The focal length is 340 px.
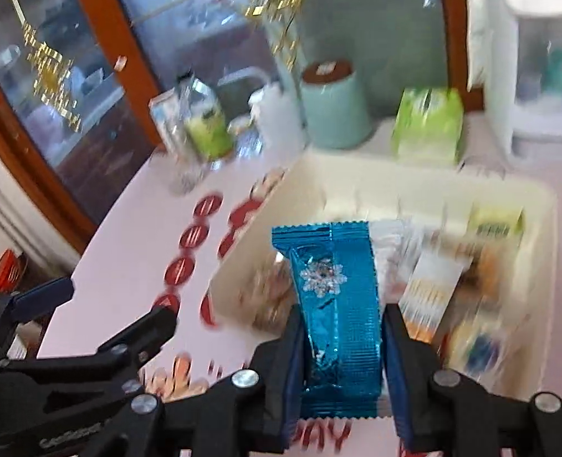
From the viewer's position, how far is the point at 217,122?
1.994 feet

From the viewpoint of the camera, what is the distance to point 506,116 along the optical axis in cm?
36.1

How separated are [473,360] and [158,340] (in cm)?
23.5

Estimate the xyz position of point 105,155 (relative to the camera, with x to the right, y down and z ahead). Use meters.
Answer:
(-0.892, -0.350, 1.503)

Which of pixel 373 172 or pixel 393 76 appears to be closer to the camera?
pixel 373 172

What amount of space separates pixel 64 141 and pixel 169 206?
40.60 inches

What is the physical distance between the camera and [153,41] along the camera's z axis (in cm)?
60.1

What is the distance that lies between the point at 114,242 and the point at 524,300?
688 mm

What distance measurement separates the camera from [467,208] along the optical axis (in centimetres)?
35.5

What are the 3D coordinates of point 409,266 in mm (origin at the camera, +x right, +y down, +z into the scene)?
(127, 38, 319)

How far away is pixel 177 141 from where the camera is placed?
0.655 m

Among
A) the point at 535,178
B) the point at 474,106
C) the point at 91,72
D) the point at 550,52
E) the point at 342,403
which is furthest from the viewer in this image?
the point at 91,72

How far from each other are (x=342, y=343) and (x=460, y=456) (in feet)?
0.196

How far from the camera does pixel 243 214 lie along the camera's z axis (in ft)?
1.771

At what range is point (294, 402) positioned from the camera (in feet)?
0.260

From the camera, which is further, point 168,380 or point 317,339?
point 168,380

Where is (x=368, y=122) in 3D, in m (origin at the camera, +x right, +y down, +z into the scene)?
(0.148, -0.184, 0.551)

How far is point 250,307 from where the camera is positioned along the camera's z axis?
347mm

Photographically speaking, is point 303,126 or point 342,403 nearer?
point 342,403

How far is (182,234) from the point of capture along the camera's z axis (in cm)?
56.1

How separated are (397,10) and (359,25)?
0.240ft

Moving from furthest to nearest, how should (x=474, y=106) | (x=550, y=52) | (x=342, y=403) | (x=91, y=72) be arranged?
1. (x=91, y=72)
2. (x=474, y=106)
3. (x=550, y=52)
4. (x=342, y=403)

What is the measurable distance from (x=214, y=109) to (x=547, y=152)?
568 millimetres
